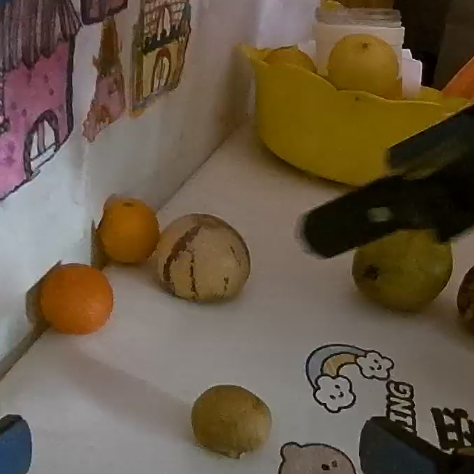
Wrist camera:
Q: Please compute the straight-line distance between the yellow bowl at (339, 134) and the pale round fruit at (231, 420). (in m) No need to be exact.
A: 0.29 meters
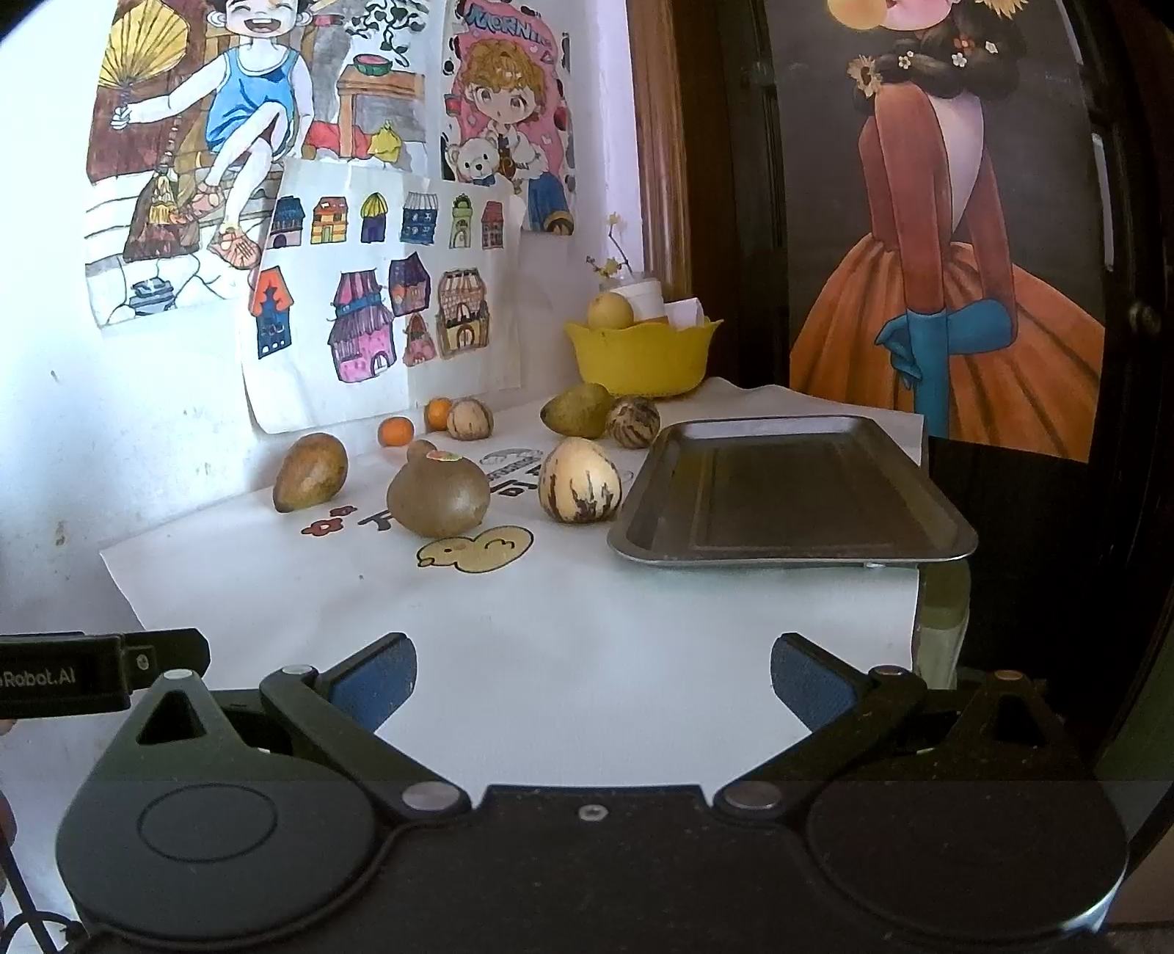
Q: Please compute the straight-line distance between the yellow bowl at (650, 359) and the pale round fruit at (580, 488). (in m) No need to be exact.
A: 0.37 meters
